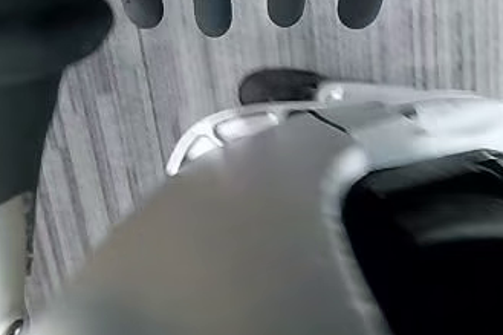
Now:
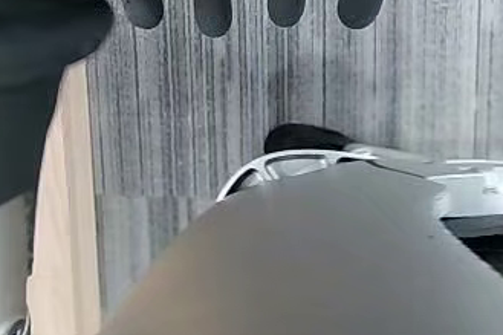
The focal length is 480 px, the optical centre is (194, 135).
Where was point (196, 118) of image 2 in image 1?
hidden
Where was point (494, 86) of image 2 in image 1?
hidden
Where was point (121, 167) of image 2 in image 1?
out of view
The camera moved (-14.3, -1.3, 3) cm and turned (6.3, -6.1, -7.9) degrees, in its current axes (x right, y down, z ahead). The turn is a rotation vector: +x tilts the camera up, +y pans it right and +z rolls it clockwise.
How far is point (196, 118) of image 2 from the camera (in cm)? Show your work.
Same point in image 1: hidden, so can't triangulate
Depth by eye ≈ 59.7 cm
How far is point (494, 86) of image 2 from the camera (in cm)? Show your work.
Same point in image 1: hidden, so can't triangulate
Depth by eye ≈ 50.4 cm
